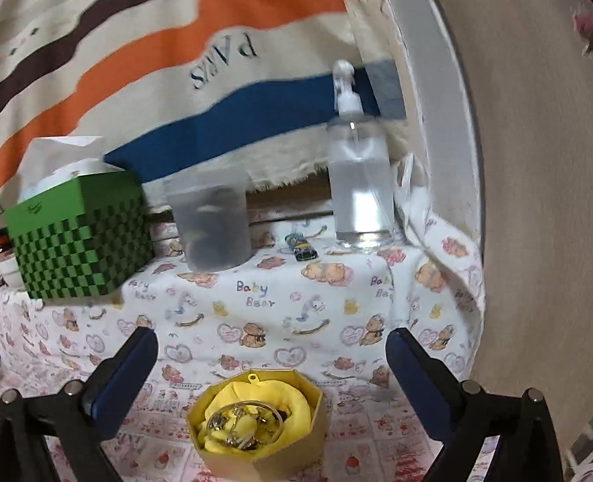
(1) Does the worktop seen at [275, 306] lie beyond 56 cm of the camera? Return a boolean.
Solution: false
(2) distance from camera to the jewelry box seen at [259, 427]?
Solution: 20.1 cm
(3) Using depth, how far is the jewelry box seen at [259, 427] from the surface at [335, 191]?
Solution: 25.3 cm
(4) what is distance between the worktop seen at [275, 306] and the surface at [130, 140]
Solution: 28.7 cm
(5) Compared with the surface at [335, 191], is the surface at [382, 54] farther from the camera? Return a boolean.
Solution: false
(6) Tell me the distance from the viewpoint to the surface at [467, 223].
Solution: 27.4 cm
